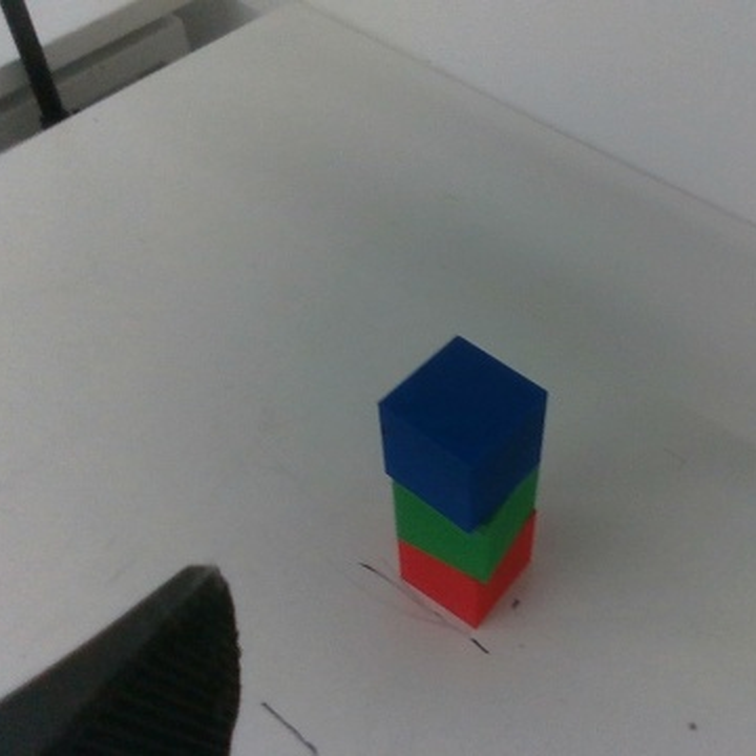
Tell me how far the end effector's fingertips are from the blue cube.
Around 26.3 cm.
